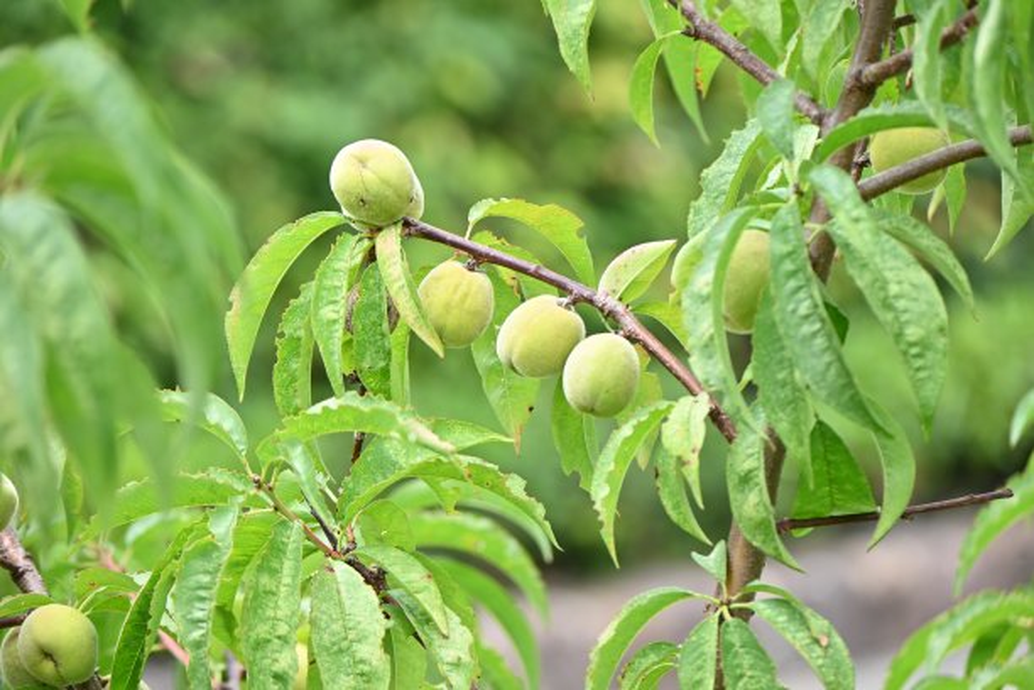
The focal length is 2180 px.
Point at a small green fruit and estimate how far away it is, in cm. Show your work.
Pixel: (745, 281)
Endpoints: (735, 332), (756, 230)
Span in the image = √((756 - 735)² + (332 - 230)²) = 104 px
Real span ≈ 5.1 cm
Distance from the camera = focal length × real span / span in the image = 2180 × 5.1 / 104 = 106.9 cm
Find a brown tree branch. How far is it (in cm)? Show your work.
Pixel: (583, 296)
Endpoints: (408, 219), (735, 428)
Span in the image = √((735 - 408)² + (428 - 219)²) = 388 px
Real span ≈ 21.1 cm
Distance from the camera = focal length × real span / span in the image = 2180 × 21.1 / 388 = 118.6 cm
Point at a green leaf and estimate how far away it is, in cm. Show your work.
Pixel: (892, 288)
Endpoints: (825, 166), (943, 386)
Span in the image = √((943 - 825)² + (386 - 166)²) = 250 px
Real span ≈ 11.2 cm
Distance from the camera = focal length × real span / span in the image = 2180 × 11.2 / 250 = 97.7 cm
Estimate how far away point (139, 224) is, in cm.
83.8
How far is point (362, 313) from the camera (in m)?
1.171
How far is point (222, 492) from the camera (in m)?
1.114
